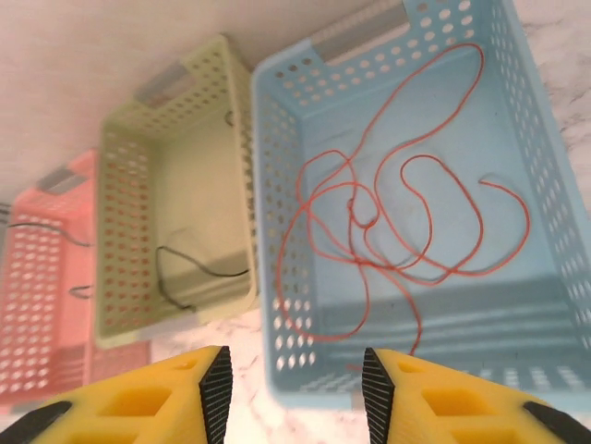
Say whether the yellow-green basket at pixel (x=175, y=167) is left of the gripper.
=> yes
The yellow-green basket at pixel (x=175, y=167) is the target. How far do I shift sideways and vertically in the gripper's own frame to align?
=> left 16.5 centimeters and down 7.3 centimeters
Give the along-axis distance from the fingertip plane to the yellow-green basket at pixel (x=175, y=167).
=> 40.6 centimeters
